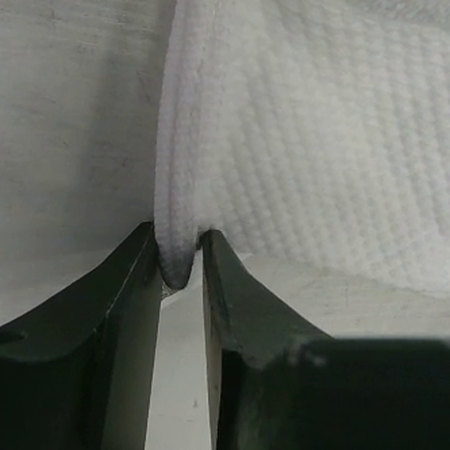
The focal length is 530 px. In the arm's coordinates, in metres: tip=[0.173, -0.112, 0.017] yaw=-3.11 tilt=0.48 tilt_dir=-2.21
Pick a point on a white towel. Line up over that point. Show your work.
White towel: at (397, 91)
Going straight down, the gripper lands at: (180, 238)
Gap right in the picture: about 0.064 m
Gap up in the picture: about 0.036 m
Picture right, in the arm's axes = (cos(yaw), sin(yaw)) = (cos(-3.11), sin(-3.11)) = (-1.000, -0.032)
Picture up, in the arm's axes = (-sin(yaw), cos(yaw)) = (0.032, -1.000)
Move = gap right * picture right + gap up * picture up = 0.064 * (-1.000, -0.032) + 0.036 * (0.032, -1.000) = (-0.063, -0.038) m
New position = tip + move = (0.173, -0.112) + (-0.063, -0.038) = (0.110, -0.150) m
Distance to move = sqrt((-0.063)^2 + (-0.038)^2) = 0.074 m
Lined up before moving (within 0.02 m)? 0.074 >= 0.02, so no
